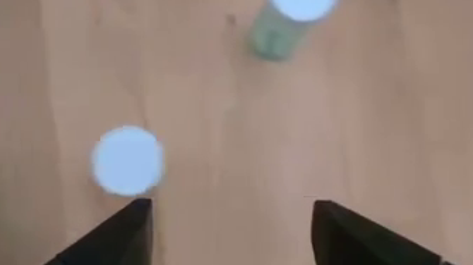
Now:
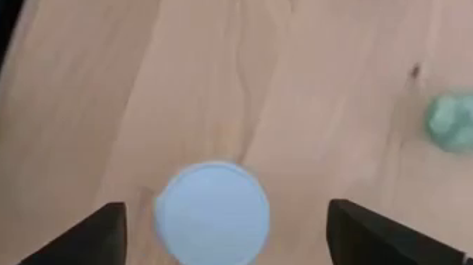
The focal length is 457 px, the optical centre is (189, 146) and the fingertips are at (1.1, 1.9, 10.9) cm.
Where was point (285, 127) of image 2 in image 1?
[164, 94]
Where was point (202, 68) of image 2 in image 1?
[92, 81]
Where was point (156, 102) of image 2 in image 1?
[72, 118]
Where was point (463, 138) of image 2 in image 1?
[278, 47]
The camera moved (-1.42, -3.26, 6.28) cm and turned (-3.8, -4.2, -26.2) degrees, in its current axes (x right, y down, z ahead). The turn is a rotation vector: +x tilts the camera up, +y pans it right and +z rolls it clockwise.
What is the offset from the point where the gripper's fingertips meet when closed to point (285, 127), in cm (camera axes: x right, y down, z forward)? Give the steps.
Match in image 1: (164, 94)
Lens distortion: small
Without the rotation = (164, 94) rotated by (3.8, 4.2, 26.2) degrees = (229, 66)
Shift in y = 66 - 127 = -61 px
Pixels from centre = 66 - 146 = -80 px
Depth = (focal length * move down - pixels from centre * move ahead) / shift = (457 * (-3.26) - (-80) * 6.28) / (-61) = (-1489.82 - (-502.4)) / (-61) = -987.42 / (-61) = 16.2 cm
Right of the camera = (x - centre x) * depth / focal length = (285 - 189) * 16.2 / 457 = 3.4 cm
Down from the camera = (y - centre y) * depth / focal length = (127 - 146) * 16.2 / 457 = -0.7 cm
From the fingertips = (right, down, depth) - fingertips = (3.4, -0.7, 16.2) - (1.1, 1.9, 10.9) = (2.3, -2.6, 5.3) cm
Between the fingers? no
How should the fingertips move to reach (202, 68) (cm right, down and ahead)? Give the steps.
Match in image 1: (92, 81)
Lens distortion: small
Without the rotation = (92, 81) rotated by (3.8, 4.2, 26.2) degrees = (170, 23)
Shift in y = 23 - 68 = -45 px
Pixels from centre = 23 - 146 = -123 px
Depth = (focal length * move down - pixels from centre * move ahead) / shift = (457 * (-3.26) - (-123) * 6.28) / (-45) = (-1489.82 - (-772.44)) / (-45) = -717.38 / (-45) = 15.9 cm
Right of the camera = (x - centre x) * depth / focal length = (202 - 189) * 15.9 / 457 = 0.5 cm
Down from the camera = (y - centre y) * depth / focal length = (68 - 146) * 15.9 / 457 = -2.7 cm
From the fingertips = (right, down, depth) - fingertips = (0.5, -2.7, 15.9) - (1.1, 1.9, 10.9) = (-0.6, -4.6, 5.0) cm
Between the fingers? no
